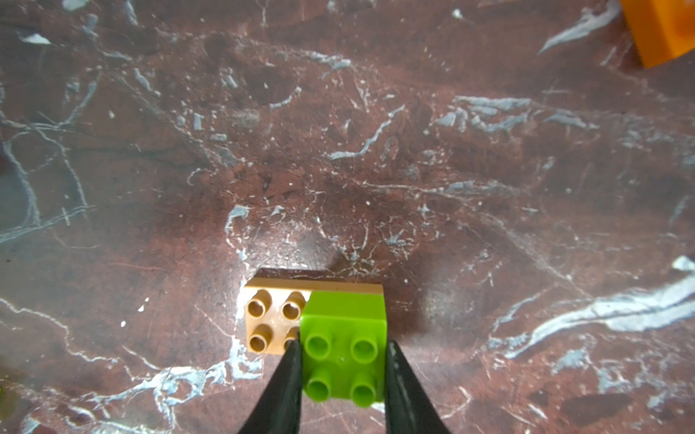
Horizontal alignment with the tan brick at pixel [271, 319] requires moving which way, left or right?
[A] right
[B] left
B
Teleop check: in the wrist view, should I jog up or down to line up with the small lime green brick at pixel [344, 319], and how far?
Up: 17 mm
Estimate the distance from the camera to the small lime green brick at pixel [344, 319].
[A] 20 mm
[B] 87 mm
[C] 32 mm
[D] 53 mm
B
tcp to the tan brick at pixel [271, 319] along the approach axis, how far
15 mm
